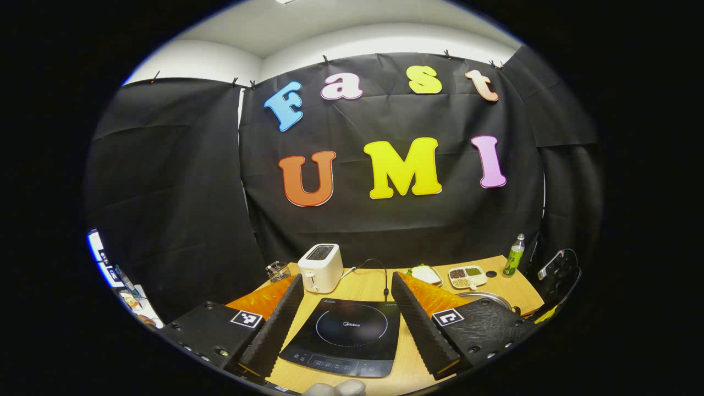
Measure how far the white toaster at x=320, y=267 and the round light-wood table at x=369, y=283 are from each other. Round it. roughly 23cm
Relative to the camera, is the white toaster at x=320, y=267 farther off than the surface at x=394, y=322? yes
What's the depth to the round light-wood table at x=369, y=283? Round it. roughly 64cm
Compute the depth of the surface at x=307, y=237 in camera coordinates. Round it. roughly 89cm
